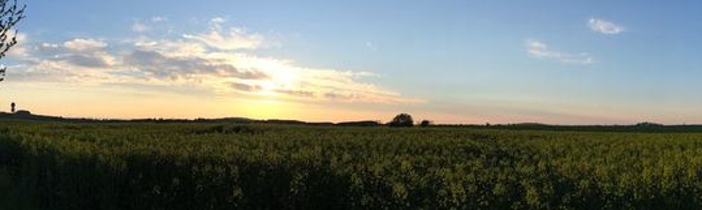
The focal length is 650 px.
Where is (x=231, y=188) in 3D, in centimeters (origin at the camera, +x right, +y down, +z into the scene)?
(-169, 119, 978)

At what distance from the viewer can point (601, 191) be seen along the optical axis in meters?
7.07

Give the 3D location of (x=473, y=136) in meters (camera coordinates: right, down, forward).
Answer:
(6.92, 1.77, 36.34)

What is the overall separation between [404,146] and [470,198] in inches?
482

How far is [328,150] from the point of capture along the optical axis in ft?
53.1

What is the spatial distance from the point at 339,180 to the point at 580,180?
3.09m

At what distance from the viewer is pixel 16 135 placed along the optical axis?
2469 cm

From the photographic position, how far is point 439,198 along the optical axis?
7059 millimetres

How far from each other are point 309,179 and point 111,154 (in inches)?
233

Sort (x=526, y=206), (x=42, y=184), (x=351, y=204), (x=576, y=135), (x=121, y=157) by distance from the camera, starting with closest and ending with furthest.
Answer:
(x=526, y=206) → (x=351, y=204) → (x=121, y=157) → (x=42, y=184) → (x=576, y=135)

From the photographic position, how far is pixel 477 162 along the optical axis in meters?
11.3

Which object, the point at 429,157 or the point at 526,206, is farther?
the point at 429,157

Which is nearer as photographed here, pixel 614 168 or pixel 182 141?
pixel 614 168

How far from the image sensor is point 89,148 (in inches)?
608

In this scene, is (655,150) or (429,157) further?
(655,150)

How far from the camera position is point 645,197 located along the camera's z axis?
7.08 metres

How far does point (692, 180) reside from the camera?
8004 millimetres

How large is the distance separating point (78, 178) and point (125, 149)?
99cm

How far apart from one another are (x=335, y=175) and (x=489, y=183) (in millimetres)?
2105

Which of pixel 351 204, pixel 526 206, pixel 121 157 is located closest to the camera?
pixel 526 206

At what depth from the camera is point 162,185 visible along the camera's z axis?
1135cm

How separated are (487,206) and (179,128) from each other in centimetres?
3882

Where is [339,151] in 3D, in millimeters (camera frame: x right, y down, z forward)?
(-236, 1095, 15583)
